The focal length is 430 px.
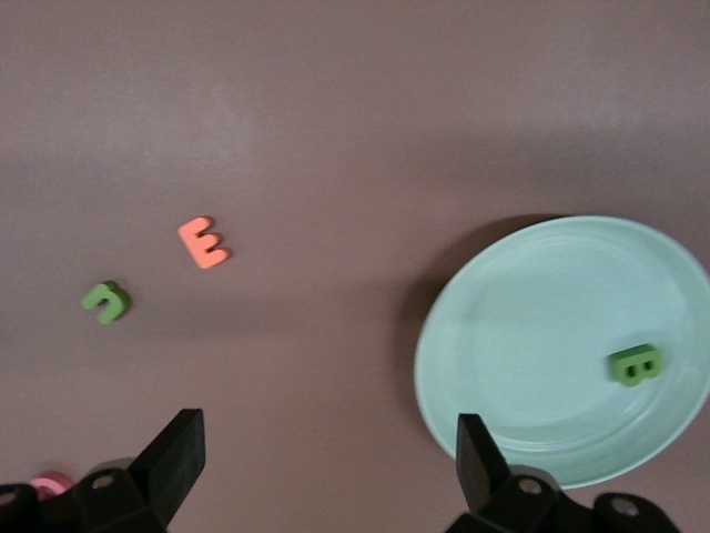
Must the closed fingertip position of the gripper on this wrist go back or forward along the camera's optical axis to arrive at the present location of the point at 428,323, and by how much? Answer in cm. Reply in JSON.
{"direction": "forward", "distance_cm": 11.3}

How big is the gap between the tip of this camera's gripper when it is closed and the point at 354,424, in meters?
0.17

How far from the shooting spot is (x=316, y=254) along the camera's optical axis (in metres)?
0.29

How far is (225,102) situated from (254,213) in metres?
0.07

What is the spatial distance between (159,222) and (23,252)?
9.8cm

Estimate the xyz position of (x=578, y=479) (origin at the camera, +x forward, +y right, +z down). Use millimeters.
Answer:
(307, 159, 150)

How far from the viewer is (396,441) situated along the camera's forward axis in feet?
1.08

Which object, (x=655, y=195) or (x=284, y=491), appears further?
(x=284, y=491)

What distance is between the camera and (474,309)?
0.29 meters

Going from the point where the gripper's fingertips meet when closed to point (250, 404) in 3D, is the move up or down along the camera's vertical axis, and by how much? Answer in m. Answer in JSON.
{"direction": "down", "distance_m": 0.038}

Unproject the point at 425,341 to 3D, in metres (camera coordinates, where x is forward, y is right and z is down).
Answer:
(0.283, 0.044, 0.046)

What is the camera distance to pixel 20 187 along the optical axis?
0.28 meters

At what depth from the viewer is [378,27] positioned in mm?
252

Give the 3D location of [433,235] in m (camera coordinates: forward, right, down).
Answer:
(0.285, 0.049, -0.023)

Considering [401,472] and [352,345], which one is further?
[401,472]

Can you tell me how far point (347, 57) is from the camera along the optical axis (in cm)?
25.6

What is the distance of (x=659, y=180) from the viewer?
27.4 centimetres

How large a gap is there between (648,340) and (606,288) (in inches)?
2.01

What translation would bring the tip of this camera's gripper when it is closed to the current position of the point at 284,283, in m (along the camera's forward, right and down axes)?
(0.131, -0.040, -0.054)

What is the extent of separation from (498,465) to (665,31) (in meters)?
0.28

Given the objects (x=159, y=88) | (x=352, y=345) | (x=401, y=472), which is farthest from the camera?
(x=401, y=472)

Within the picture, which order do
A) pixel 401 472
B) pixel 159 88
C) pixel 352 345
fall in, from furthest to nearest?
pixel 401 472 → pixel 352 345 → pixel 159 88

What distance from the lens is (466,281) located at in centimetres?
27.7

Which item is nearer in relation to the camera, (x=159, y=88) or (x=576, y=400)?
(x=159, y=88)

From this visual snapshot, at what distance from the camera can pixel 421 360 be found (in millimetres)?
284

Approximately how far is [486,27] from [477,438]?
23.2cm

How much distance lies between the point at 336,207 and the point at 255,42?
109 millimetres
